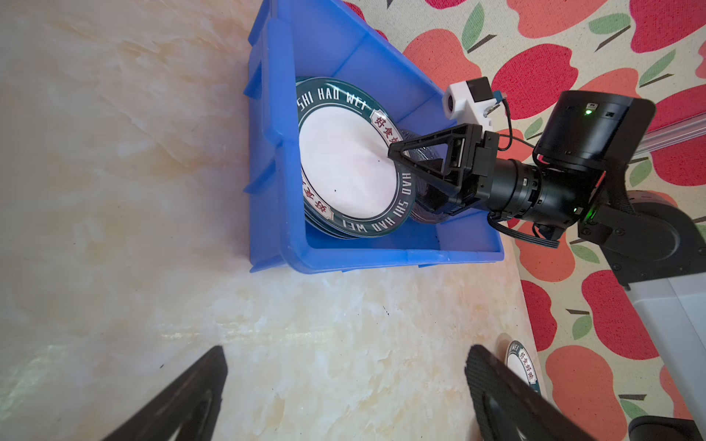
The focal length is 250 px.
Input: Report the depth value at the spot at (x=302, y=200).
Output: 15.0 centimeters
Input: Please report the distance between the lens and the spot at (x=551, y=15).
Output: 39.8 centimeters
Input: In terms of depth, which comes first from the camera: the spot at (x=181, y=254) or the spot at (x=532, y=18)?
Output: the spot at (x=181, y=254)
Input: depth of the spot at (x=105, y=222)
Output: 16.1 centimeters
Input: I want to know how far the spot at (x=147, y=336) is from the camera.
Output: 16.0 centimeters
